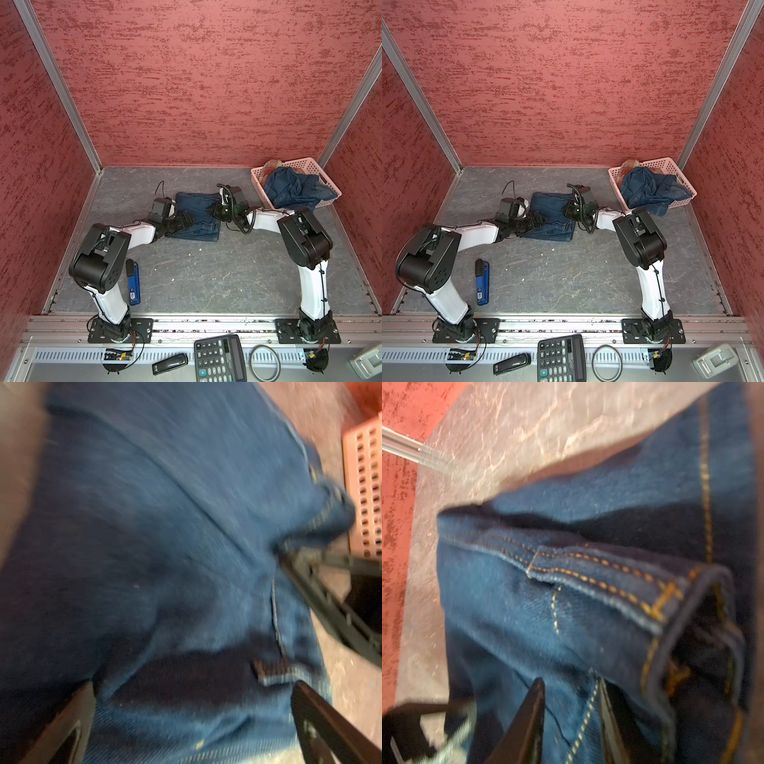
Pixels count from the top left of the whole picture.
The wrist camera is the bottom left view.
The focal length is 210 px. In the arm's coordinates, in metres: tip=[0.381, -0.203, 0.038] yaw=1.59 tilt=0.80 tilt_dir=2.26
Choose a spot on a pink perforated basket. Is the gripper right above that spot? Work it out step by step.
Pink perforated basket: pixel (378, 481)
Where the gripper would land: (159, 673)
Offset right in the picture ≈ 0.347 m
Offset up in the picture ≈ 0.170 m
Picture right, in the arm's axes = (cos(yaw), sin(yaw)) = (cos(1.59), sin(1.59)) = (-0.019, 1.000)
Picture up, in the arm's axes = (-sin(yaw), cos(yaw)) = (-1.000, -0.019)
Move = offset right × picture right + offset up × picture up = 0.347 × (-0.019, 1.000) + 0.170 × (-1.000, -0.019) = (-0.177, 0.344) m
Target = tip + move = (0.381, -0.203) + (-0.177, 0.344) = (0.204, 0.141) m
Distance to move = √((-0.177)² + 0.344²) = 0.387 m
Lined up (within 0.02 m)? 0.387 ≥ 0.02, so no
